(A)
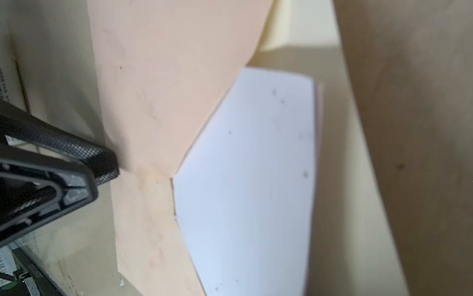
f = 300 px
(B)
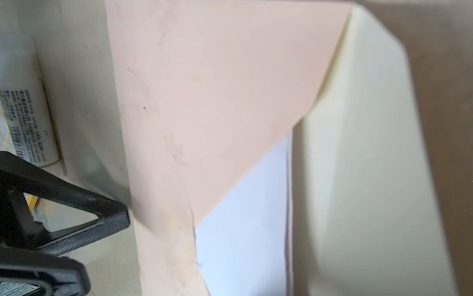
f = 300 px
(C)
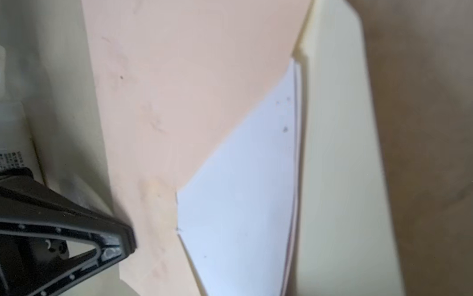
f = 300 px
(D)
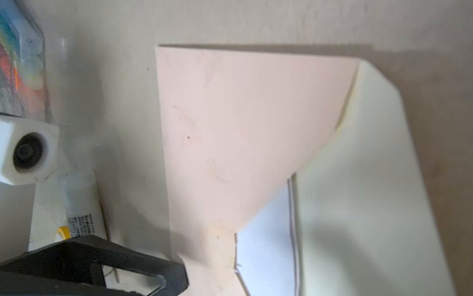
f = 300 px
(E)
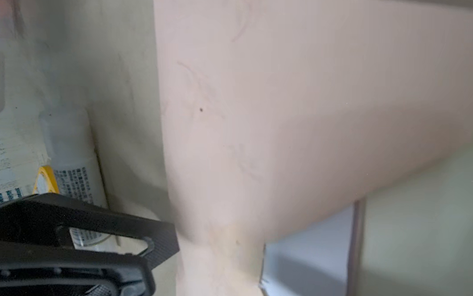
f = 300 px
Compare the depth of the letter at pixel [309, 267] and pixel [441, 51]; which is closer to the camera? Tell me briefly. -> Pixel [441, 51], it seems.
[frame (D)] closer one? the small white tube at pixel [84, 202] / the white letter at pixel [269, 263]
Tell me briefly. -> The white letter is closest.
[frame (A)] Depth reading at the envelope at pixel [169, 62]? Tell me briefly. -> 4.1 inches, roughly.
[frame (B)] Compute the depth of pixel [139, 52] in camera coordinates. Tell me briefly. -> Maybe 4.6 inches.
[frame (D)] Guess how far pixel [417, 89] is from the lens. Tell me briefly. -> Roughly 2.8 inches from the viewpoint.
